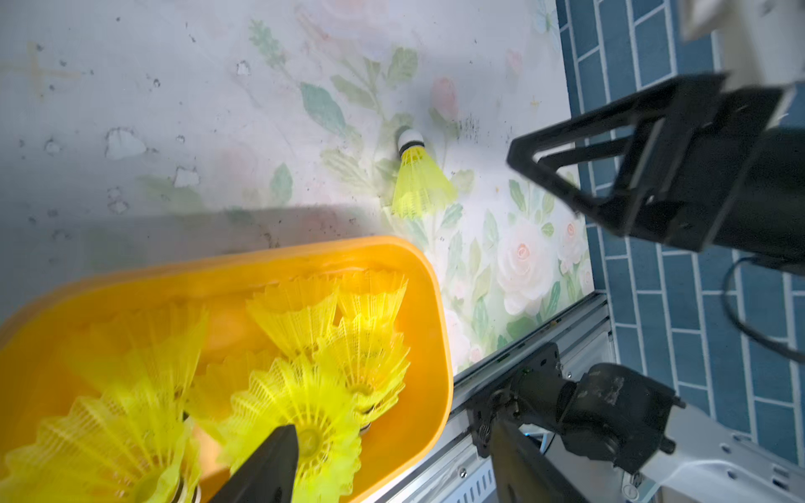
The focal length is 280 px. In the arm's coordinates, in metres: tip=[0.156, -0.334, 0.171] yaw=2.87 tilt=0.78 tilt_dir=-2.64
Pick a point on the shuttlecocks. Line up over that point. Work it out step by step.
Shuttlecocks: at (300, 392)
Spot straight below the gripper: (301, 360)
Gap right in the image ≈ -0.003 m
Gap up in the image ≈ -0.015 m
Image right, in the arm's axes = (cos(yaw), sin(yaw)) = (cos(2.87), sin(2.87)) = (-0.963, 0.268)
Image up, in the arm's axes = (-sin(yaw), cos(yaw)) = (-0.268, -0.963)
Move = gap right × image right + gap up × image up = -0.003 × (-0.963, 0.268) + (-0.015) × (-0.268, -0.963) = (0.007, 0.014) m
Target = tip + move = (0.156, -0.334) + (0.007, 0.014) = (0.163, -0.320) m
Distance to move = √(0.007² + 0.014²) = 0.016 m
Lined up to begin with (within 0.02 m)? 0.016 < 0.02, so yes
